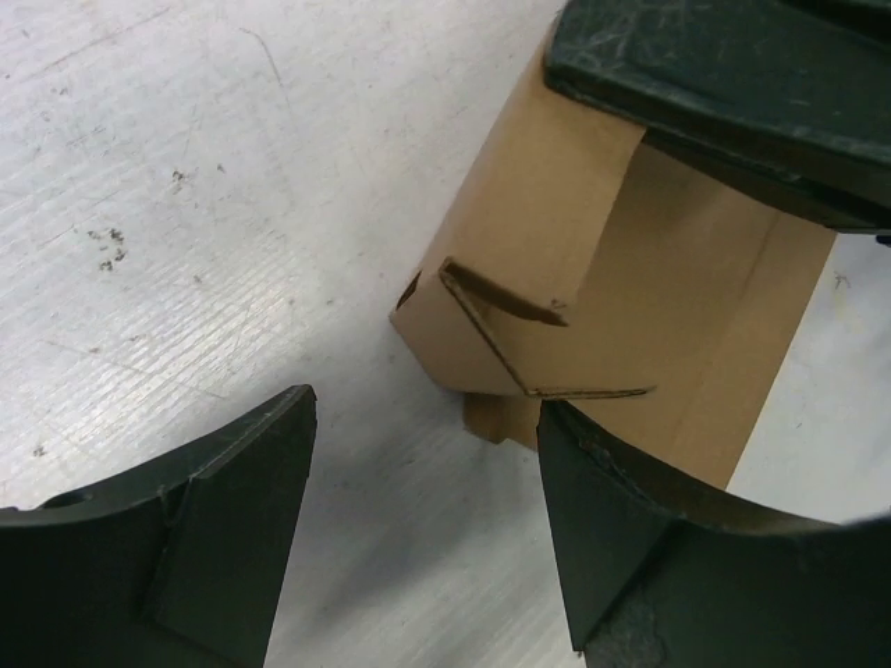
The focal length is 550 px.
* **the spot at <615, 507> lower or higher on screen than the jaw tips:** lower
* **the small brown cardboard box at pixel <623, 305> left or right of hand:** right
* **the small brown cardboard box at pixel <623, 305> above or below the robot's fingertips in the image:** above
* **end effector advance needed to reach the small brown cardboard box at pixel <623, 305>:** 4.6 cm
